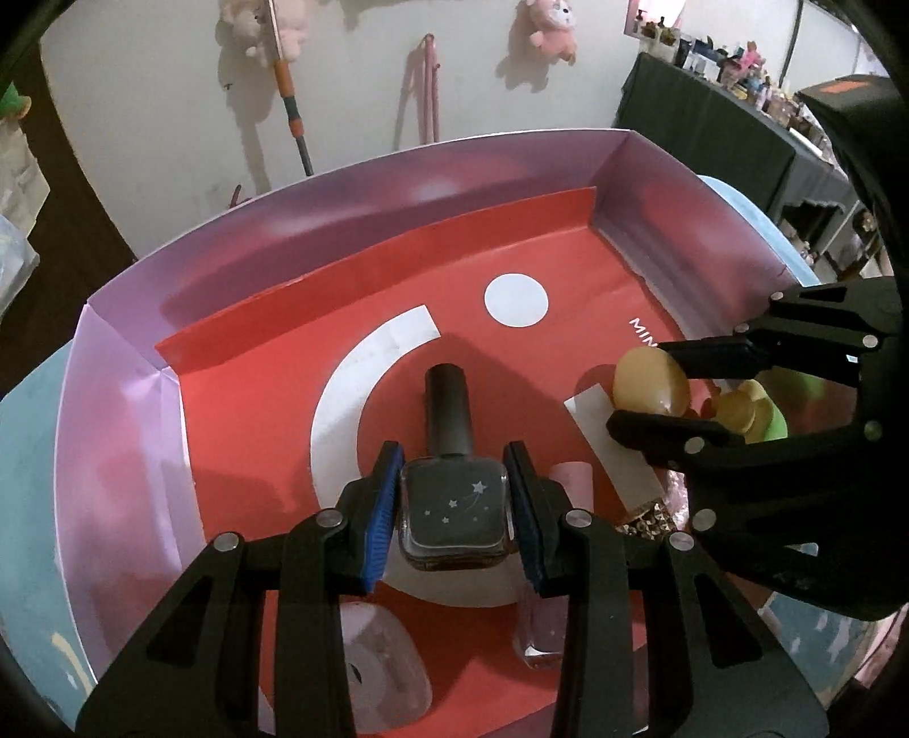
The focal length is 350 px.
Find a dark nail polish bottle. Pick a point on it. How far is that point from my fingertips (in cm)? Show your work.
Where the fingertips would meet: at (450, 452), depth ≈ 13.1 cm
Dark nail polish bottle: at (453, 493), depth ≈ 10.2 cm
Forward = object depth - fingertip depth = 10.2 - 13.1 = -2.9 cm
Right of the fingertips ≈ 0.1 cm
Down from the fingertips ≈ 0.5 cm
Total distance = √(forward² + right² + down²) = √((-2.9)² + 0.1² + 0.5²) = 2.9 cm
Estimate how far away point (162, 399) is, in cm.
13.7
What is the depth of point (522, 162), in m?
0.157
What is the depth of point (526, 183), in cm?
16.8
